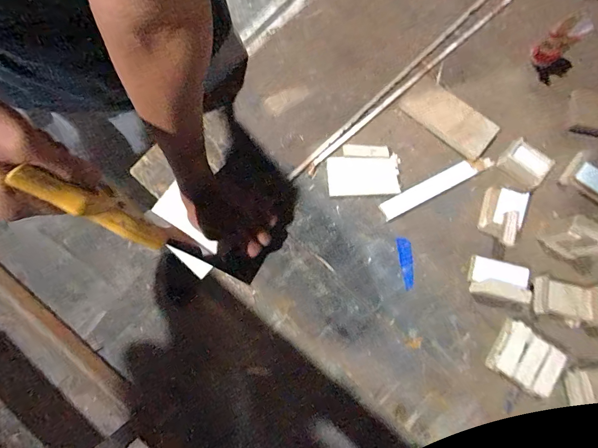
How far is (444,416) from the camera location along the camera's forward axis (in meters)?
0.474

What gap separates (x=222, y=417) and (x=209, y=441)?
0.076 m

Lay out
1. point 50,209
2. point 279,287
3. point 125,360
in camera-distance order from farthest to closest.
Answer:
point 125,360, point 279,287, point 50,209

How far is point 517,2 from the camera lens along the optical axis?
0.614 meters

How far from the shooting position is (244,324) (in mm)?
1265

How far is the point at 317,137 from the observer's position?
22.03 inches

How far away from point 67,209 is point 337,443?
1.186m

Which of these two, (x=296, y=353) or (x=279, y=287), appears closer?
(x=279, y=287)

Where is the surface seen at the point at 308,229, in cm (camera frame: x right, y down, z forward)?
(1.4, 0.8, 53.2)

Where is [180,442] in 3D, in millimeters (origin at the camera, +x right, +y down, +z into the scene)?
(-378, 700, 1106)

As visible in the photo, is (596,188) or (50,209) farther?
(596,188)

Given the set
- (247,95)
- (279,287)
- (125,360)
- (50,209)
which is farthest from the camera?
(125,360)

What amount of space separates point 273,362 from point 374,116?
0.971 metres

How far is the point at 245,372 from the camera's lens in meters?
1.234

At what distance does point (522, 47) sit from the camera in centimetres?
59.6

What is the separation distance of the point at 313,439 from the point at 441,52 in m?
1.177

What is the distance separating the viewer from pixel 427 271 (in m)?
0.522

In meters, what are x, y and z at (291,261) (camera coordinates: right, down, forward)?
(-0.011, 0.056, 0.513)

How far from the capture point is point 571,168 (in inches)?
21.65

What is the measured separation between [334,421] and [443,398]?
2.710 ft

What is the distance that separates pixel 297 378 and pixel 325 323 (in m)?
0.827

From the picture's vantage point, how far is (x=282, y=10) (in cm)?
150.2

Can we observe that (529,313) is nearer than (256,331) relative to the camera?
Yes
